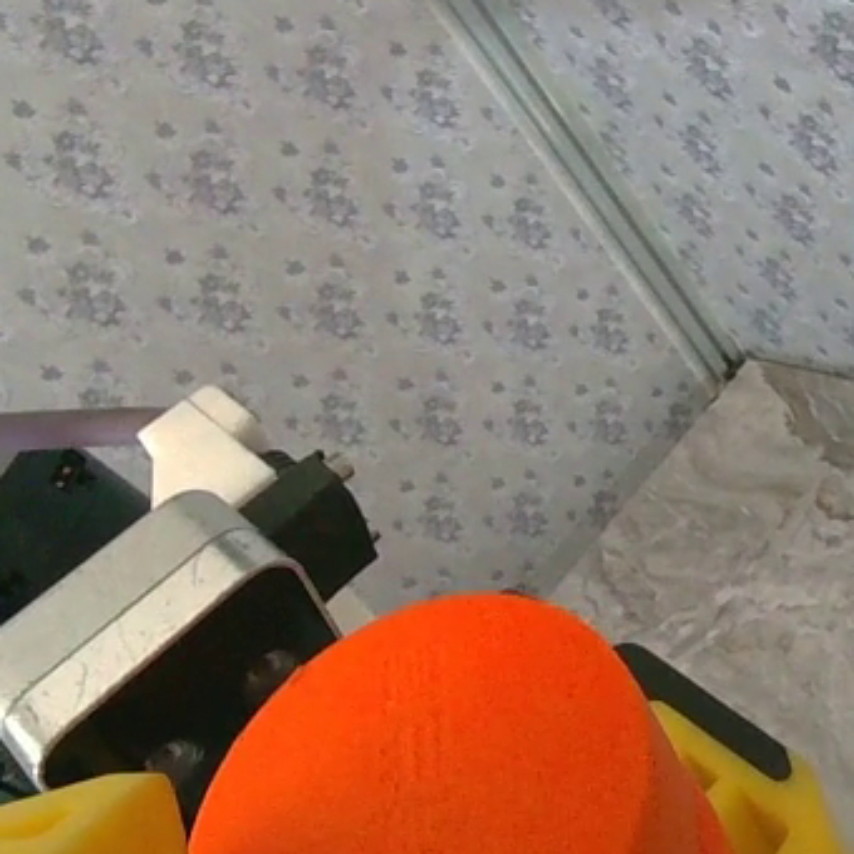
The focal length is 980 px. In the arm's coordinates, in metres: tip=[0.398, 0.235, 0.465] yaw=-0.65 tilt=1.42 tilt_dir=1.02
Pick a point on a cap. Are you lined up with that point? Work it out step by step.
Cap: pixel (430, 802)
Spot straight below the gripper: (582, 812)
Offset right in the picture ≈ -0.011 m
Offset up in the picture ≈ -0.001 m
Picture right, in the arm's axes = (cos(yaw), sin(yaw)) = (cos(-0.65), sin(-0.65)) = (0.796, -0.605)
Picture up, in the arm's axes = (-sin(yaw), cos(yaw)) = (0.605, 0.796)
Move = offset right * picture right + offset up * picture up = -0.011 * (0.796, -0.605) + (-0.001) * (0.605, 0.796) = (-0.009, 0.006) m
New position = tip + move = (0.398, 0.235) + (-0.009, 0.006) = (0.389, 0.241) m
Length of the move = sqrt((-0.009)^2 + 0.006^2) = 0.011 m
Lined up (within 0.02 m)? 0.011 < 0.02, so yes
